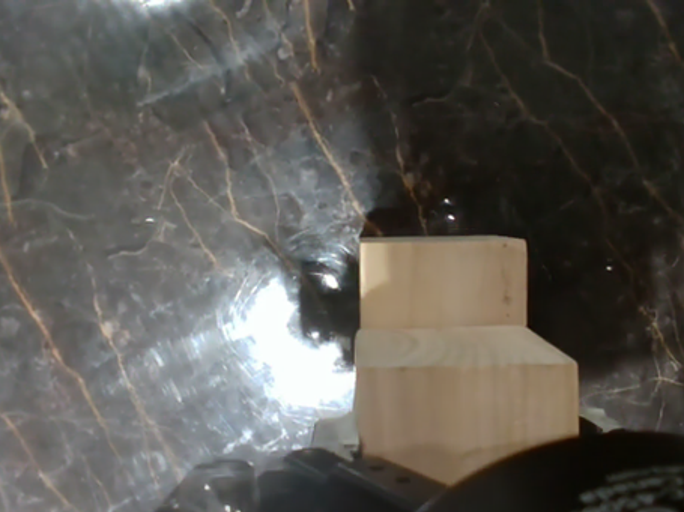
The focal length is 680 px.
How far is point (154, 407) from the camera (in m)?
0.303
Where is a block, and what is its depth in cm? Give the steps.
Position in the image: (441, 283)
Opposite edges: (361, 283), (525, 281)
Span in pixels = √((525 - 361)² + (283 - 281)²) = 164 px
Physical span ≈ 5.7 cm
Depth = focal length · physical span / span in pixels = 680 · 5.7 / 164 = 23.6 cm
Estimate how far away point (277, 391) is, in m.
0.301
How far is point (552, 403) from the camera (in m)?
0.169
